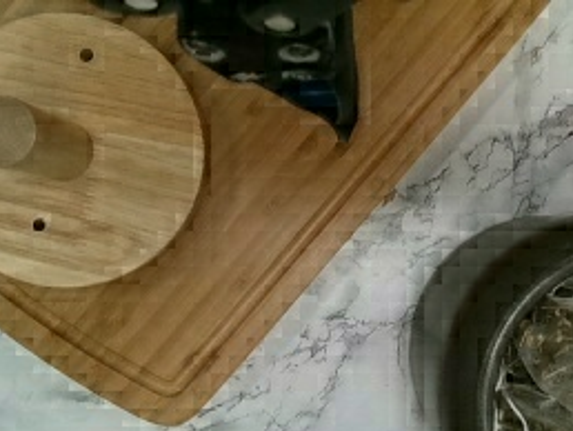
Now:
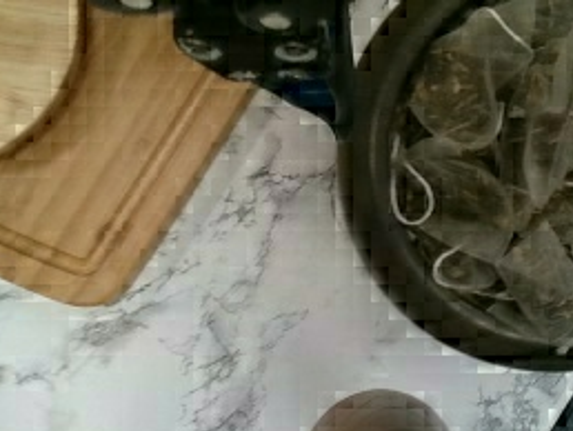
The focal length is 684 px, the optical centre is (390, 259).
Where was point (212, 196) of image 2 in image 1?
[289, 331]
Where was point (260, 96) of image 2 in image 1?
[348, 248]
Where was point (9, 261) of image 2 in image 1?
[99, 373]
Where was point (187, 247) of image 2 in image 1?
[260, 375]
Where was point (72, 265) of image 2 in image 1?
[157, 385]
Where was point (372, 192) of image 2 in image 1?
[474, 419]
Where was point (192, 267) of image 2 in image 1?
[262, 393]
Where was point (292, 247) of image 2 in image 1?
[356, 387]
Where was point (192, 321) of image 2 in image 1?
out of view
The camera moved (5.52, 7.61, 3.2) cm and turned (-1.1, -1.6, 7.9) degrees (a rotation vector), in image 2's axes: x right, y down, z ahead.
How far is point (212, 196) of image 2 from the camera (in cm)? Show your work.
In image 1: (289, 331)
Lens distortion: small
Without the rotation = (289, 331) rotated by (1.1, 1.6, -7.9) degrees = (318, 329)
Shift in y = 329 - 196 = 133 px
Pixels from centre = 329 - 259 = 70 px
Depth = (focal length * move down - pixels from centre * move ahead) / shift = (684 * 7.61 - 70 * 3.2) / 133 = (5205.24 - 224) / 133 = 4981.24 / 133 = 37.5 cm
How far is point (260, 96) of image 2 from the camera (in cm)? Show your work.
In image 1: (348, 248)
Lens distortion: small
Without the rotation = (348, 248) rotated by (1.1, 1.6, -7.9) degrees = (365, 239)
Shift in y = 239 - 96 = 143 px
Pixels from centre = 239 - 259 = -20 px
Depth = (focal length * move down - pixels from centre * move ahead) / shift = (684 * 7.61 - (-20) * 3.2) / 143 = (5205.24 - (-64)) / 143 = 5269.24 / 143 = 36.8 cm
